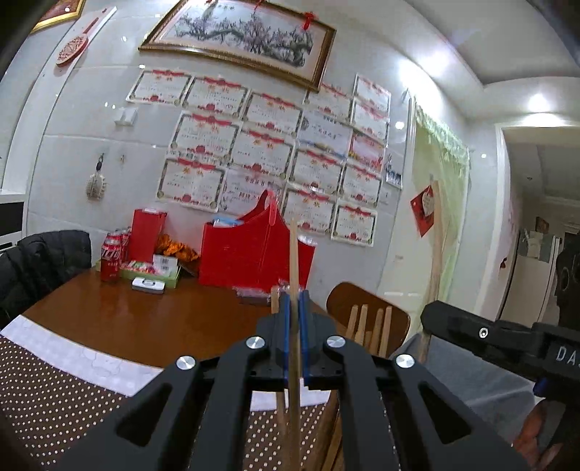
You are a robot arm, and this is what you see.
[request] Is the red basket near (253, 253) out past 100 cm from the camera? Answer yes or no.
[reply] No.
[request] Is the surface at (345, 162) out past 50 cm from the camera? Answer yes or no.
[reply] Yes.
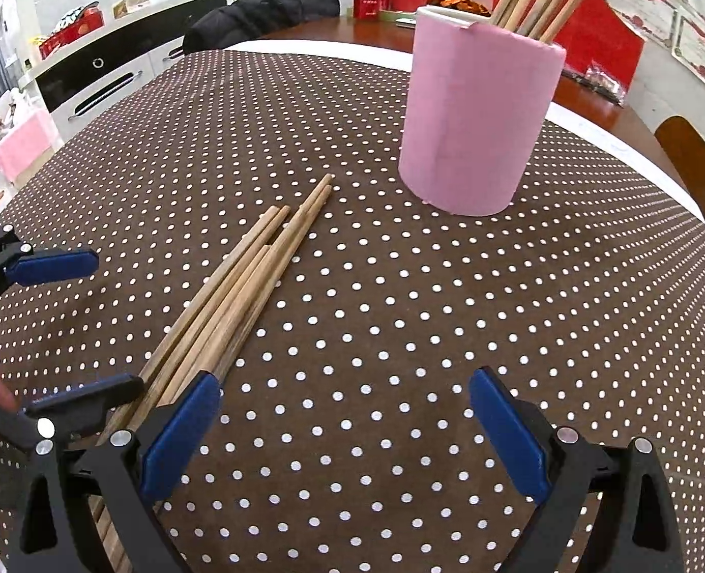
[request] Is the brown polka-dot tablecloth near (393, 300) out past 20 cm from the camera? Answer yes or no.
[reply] No.
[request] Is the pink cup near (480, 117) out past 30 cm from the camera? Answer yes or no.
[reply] No.
